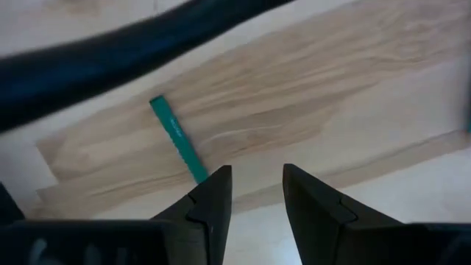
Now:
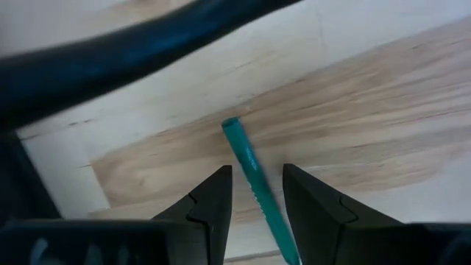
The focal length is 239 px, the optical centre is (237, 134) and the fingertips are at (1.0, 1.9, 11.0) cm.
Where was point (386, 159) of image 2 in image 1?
[284, 121]
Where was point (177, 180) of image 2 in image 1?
[119, 152]
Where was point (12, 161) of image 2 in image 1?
out of view
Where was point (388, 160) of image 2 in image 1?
[286, 122]
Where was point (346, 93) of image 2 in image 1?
[247, 70]
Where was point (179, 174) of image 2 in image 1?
[120, 147]
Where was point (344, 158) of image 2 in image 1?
[251, 123]
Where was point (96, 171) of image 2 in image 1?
[41, 151]
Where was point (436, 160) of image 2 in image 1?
[320, 119]
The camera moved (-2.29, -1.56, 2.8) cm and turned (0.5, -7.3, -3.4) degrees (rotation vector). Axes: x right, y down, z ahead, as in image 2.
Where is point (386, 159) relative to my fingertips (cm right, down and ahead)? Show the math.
Same point in image 1: (284, 121)
Lens distortion: small
Corrected for the turn = (284, 121) rotated by (-0.5, 7.3, 3.4) degrees = (317, 127)
Disparity in x = 317 − 386 = -69 px
Pixels from centre = 317 − 237 = 80 px
Depth = (focal length × move right − pixels from centre × move ahead) / disparity = (239 × (-2.29) − 80 × 2.8) / (-69) = (-547.31 − 224) / (-69) = -771.31 / (-69) = 11.2 cm
Right of the camera = (x − centre x) × depth / focal length = (386 − 237) × 11.2 / 239 = 7.0 cm
Down from the camera = (y − centre y) × depth / focal length = (159 − 134) × 11.2 / 239 = 1.2 cm
From the fingertips = (right, down, depth) − fingertips = (7.0, 1.2, 11.2) − (1.0, 1.9, 11.0) = (6.0, -0.7, 0.2) cm
Is that point where the fingertips would close? no
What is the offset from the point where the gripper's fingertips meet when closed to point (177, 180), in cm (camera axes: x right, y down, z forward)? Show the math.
Same point in image 1: (119, 152)
Lens distortion: small
Corrected for the turn = (119, 152) rotated by (-0.5, 7.3, 3.4) degrees = (154, 147)
Disparity in y = 147 − 180 = -33 px
Pixels from centre = 147 − 134 = 13 px
Depth = (focal length × move down − pixels from centre × move ahead) / disparity = (239 × (-1.56) − 13 × 2.8) / (-33) = (-372.84 − 36.4) / (-33) = -409.24 / (-33) = 12.4 cm
Right of the camera = (x − centre x) × depth / focal length = (177 − 237) × 12.4 / 239 = -3.1 cm
Down from the camera = (y − centre y) × depth / focal length = (180 − 134) × 12.4 / 239 = 2.4 cm
From the fingertips = (right, down, depth) − fingertips = (-3.1, 2.4, 12.4) − (1.0, 1.9, 11.0) = (-4.1, 0.5, 1.4) cm
Is that point where the fingertips would close? maybe
